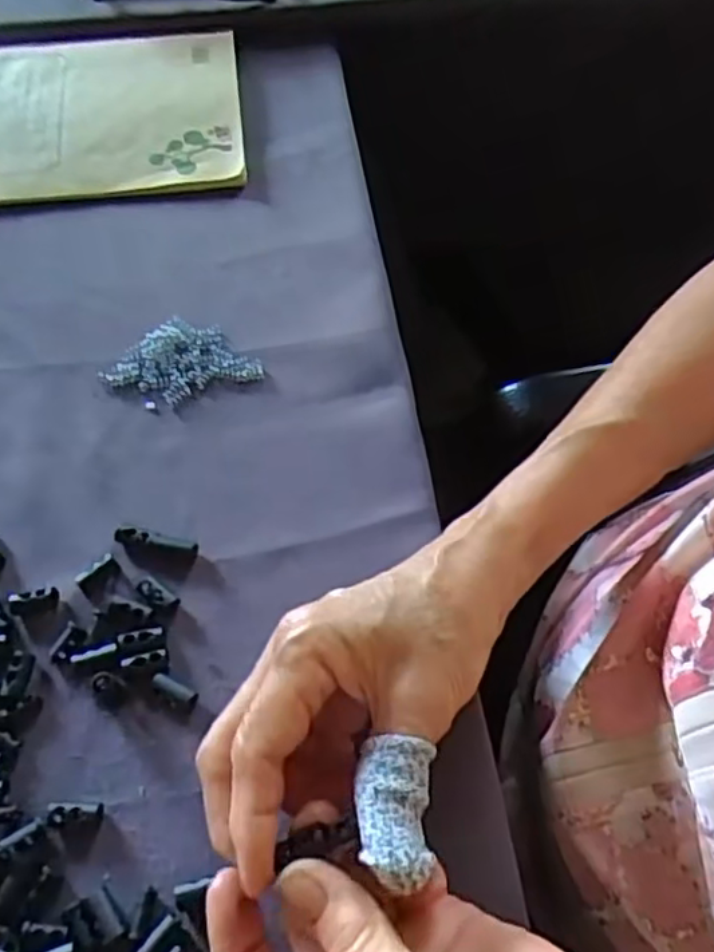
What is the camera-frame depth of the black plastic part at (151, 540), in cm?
35.2
